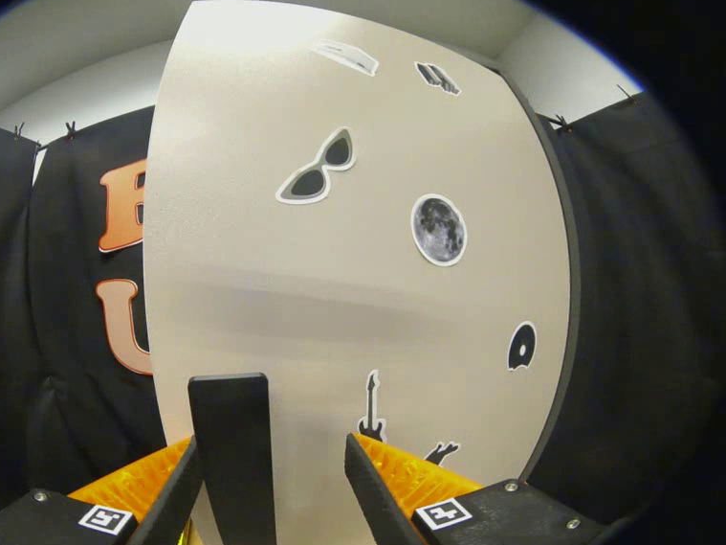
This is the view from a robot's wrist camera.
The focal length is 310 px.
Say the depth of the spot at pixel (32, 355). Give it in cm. 44.9 centimeters
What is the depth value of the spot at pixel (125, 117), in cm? 67.8 centimeters
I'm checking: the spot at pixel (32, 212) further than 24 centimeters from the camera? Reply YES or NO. YES
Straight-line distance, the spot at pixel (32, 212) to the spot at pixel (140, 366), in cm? 67.1 centimeters
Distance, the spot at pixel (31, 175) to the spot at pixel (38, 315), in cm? 55.9 centimeters
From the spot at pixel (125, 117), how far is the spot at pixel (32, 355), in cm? 89.8 centimeters
